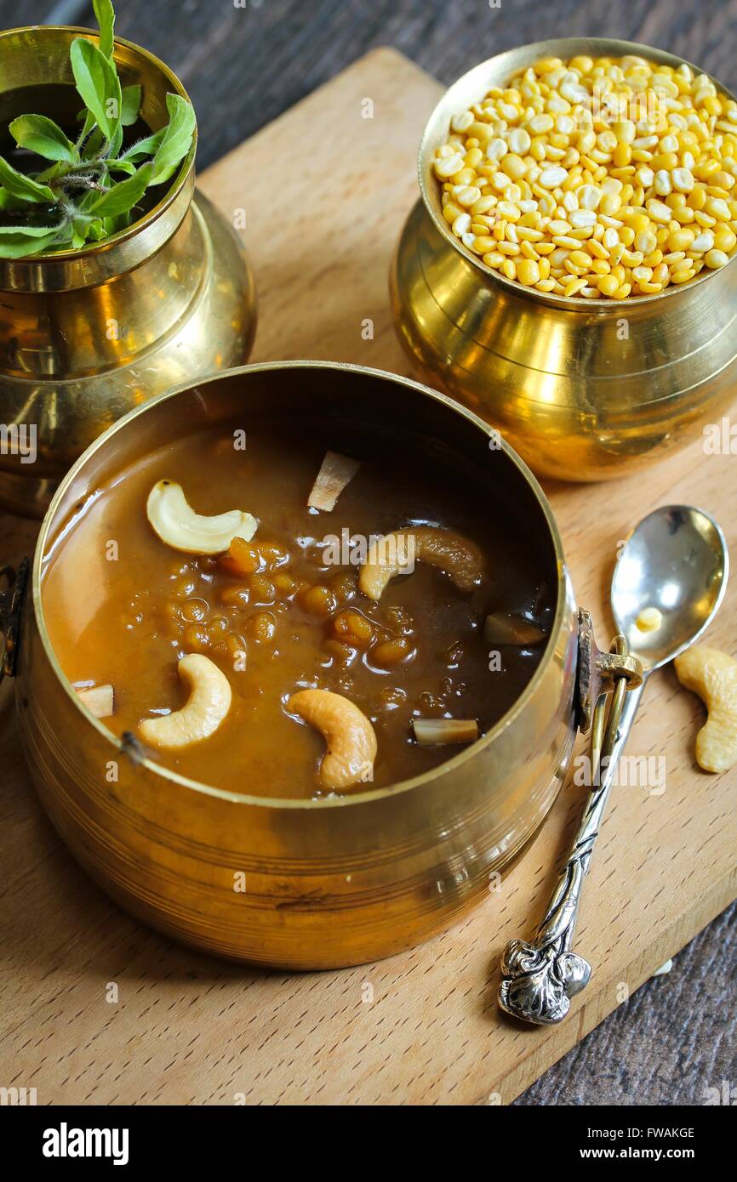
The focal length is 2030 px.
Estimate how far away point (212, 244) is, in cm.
51.1
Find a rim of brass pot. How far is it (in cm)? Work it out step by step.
Location: (354, 796)
Edge pixels: (37, 559), (557, 621)
Span in pixels = sqrt((557 - 37)^2 + (621 - 559)^2) = 524 px
Physical span: about 10.6 cm
Distance = focal length * physical span / span in pixels = 2030 * 10.6 / 524 = 41.1 cm
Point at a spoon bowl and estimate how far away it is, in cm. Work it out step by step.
Location: (670, 581)
Edge pixels: (643, 668), (691, 508)
Span in pixels = sqrt((691 - 643)^2 + (668 - 508)^2) = 167 px
Physical span: about 4.2 cm
Distance = focal length * physical span / span in pixels = 2030 * 4.2 / 167 = 51.1 cm
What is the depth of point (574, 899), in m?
0.46
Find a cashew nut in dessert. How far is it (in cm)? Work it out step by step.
Location: (421, 551)
Edge pixels: (363, 564), (479, 554)
Span in pixels = sqrt((479 - 363)^2 + (564 - 554)^2) = 116 px
Physical span: about 2.7 cm
Distance = focal length * physical span / span in pixels = 2030 * 2.7 / 116 = 47.2 cm
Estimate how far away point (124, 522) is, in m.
0.47
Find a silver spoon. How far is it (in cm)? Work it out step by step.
Location: (688, 608)
Edge pixels: (524, 1019), (691, 508)
Span in pixels = sqrt((691 - 524)^2 + (1019 - 508)^2) = 538 px
Physical span: about 13.4 cm
Distance = focal length * physical span / span in pixels = 2030 * 13.4 / 538 = 50.6 cm
